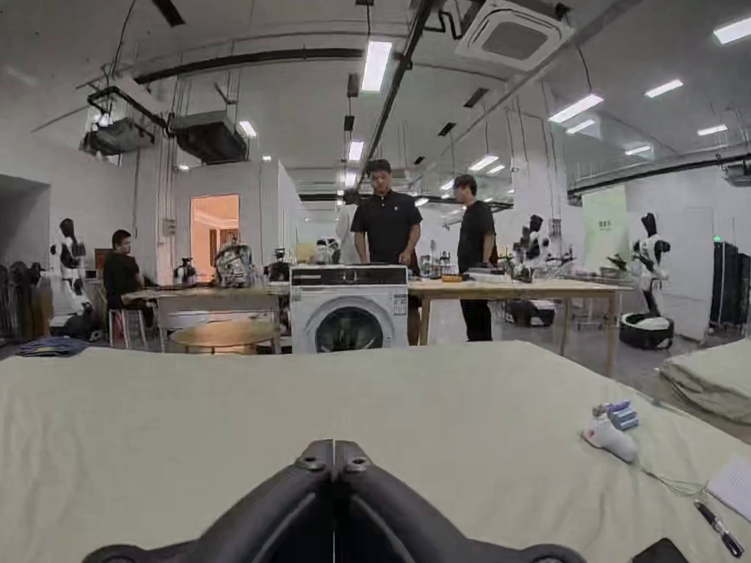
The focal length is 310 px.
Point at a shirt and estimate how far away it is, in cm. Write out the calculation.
Location: (385, 220)
Endpoints: (369, 251), (401, 193)
Span in pixels = √((401 - 369)² + (251 - 193)²) = 66 px
Physical span ≈ 55.6 cm
Distance = focal length × physical span / span in pixels = 310 × 55.6 / 66 = 261.2 cm
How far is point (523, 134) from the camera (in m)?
5.295
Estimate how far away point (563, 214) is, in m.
5.351
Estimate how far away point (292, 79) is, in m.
5.857
